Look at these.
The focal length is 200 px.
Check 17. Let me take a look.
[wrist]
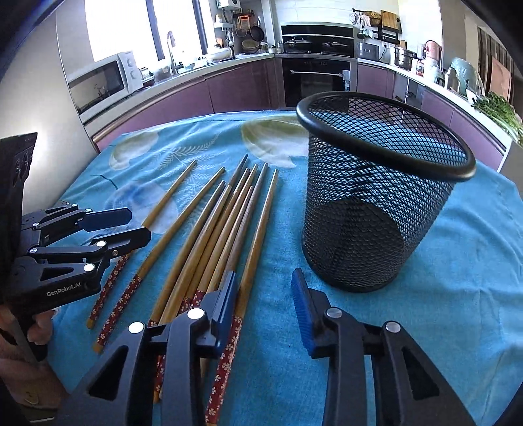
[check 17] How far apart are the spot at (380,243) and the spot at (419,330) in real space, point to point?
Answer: 7.7 cm
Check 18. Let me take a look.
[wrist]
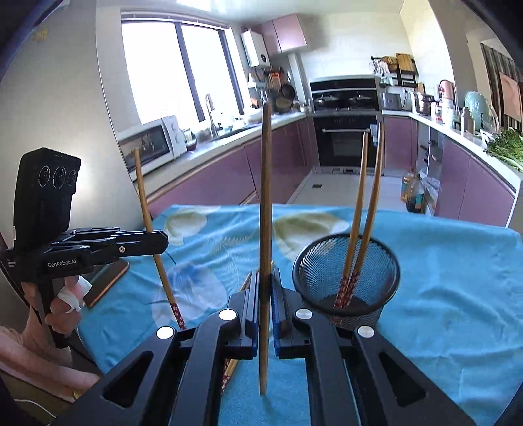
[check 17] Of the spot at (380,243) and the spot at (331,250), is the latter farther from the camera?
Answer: yes
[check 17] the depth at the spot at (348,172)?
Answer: 6.6 cm
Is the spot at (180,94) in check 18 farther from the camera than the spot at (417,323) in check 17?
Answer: yes
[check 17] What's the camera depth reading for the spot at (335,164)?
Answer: 6.9 cm
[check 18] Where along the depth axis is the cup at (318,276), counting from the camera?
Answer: 18.6 cm
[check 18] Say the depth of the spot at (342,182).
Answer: 211.7 cm
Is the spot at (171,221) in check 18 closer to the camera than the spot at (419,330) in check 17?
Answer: no
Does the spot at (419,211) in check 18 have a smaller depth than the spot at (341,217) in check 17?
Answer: no
